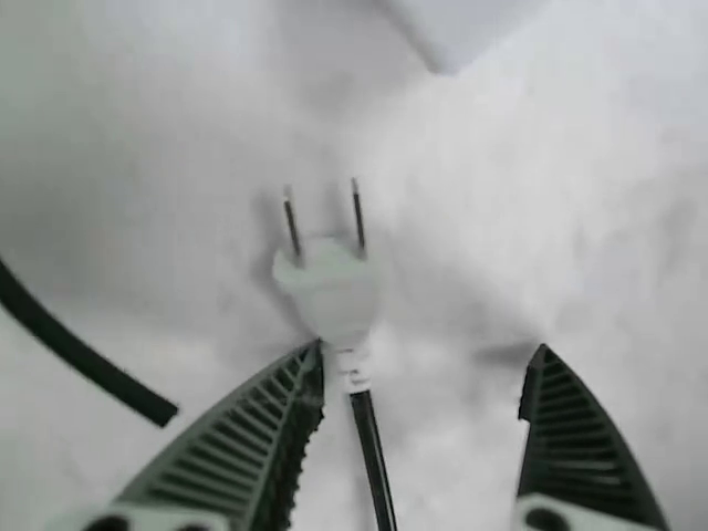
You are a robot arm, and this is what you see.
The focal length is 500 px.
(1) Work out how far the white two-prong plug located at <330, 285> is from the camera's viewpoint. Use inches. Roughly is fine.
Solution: 5 inches
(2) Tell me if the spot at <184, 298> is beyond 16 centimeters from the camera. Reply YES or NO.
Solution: NO
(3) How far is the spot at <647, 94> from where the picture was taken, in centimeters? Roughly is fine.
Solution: 10 centimeters
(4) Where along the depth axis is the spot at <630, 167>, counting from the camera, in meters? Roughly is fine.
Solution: 0.11 meters
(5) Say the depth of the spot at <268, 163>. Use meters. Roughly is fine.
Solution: 0.11 meters
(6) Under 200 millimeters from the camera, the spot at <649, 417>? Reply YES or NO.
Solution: YES
